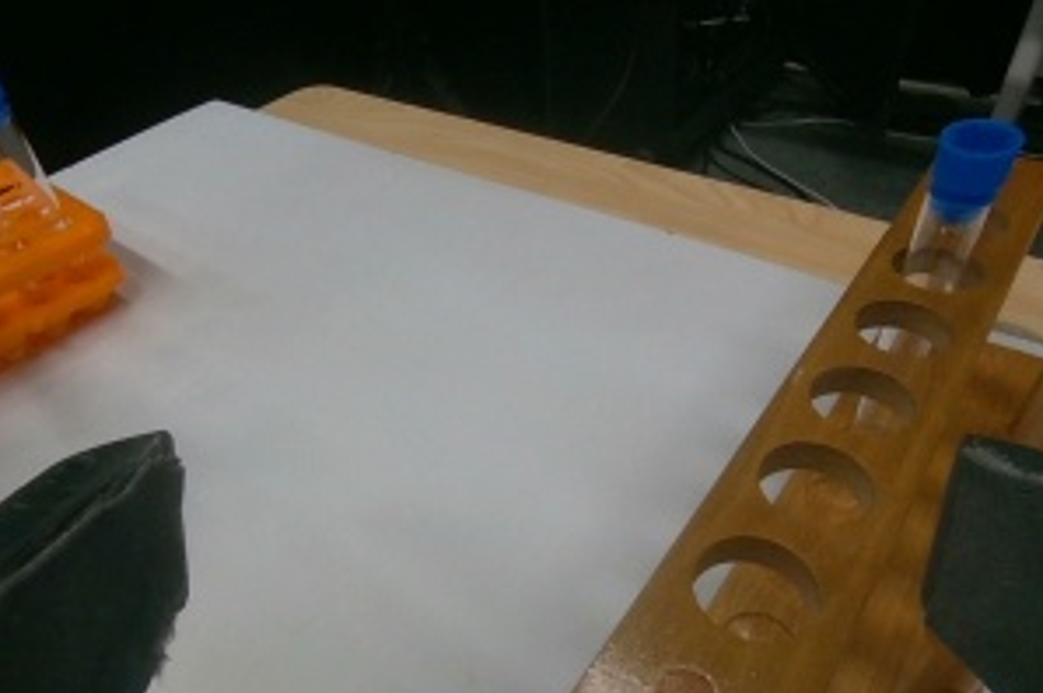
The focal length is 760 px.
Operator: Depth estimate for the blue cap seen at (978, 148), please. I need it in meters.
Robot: 0.176 m or so.
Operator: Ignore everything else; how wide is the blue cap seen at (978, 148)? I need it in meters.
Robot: About 0.016 m.
